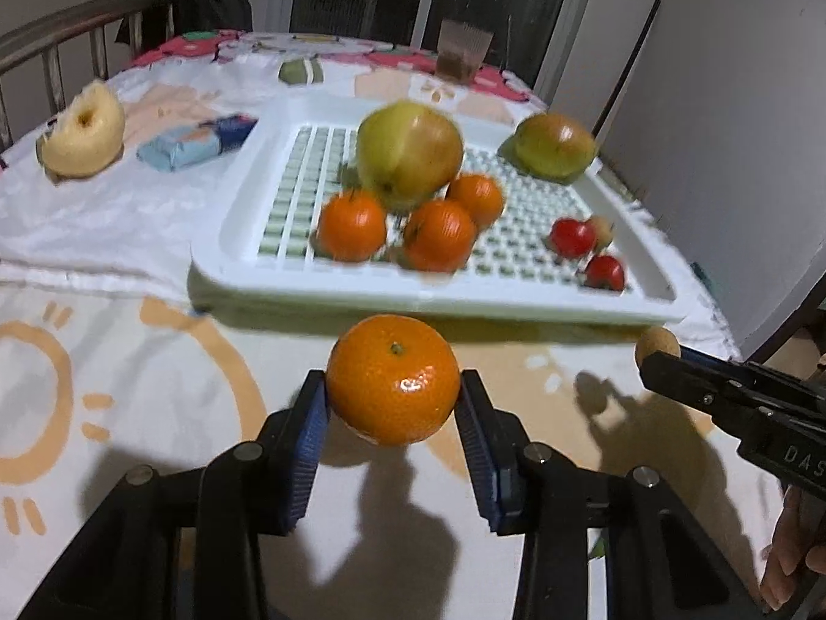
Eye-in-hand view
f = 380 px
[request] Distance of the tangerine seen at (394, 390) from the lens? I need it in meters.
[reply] 0.097 m.
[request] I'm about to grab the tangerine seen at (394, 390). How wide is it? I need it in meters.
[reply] 0.039 m.
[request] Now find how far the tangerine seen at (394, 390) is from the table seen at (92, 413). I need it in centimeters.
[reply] 14.0 cm.
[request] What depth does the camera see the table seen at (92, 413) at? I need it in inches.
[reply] 4.8 in.
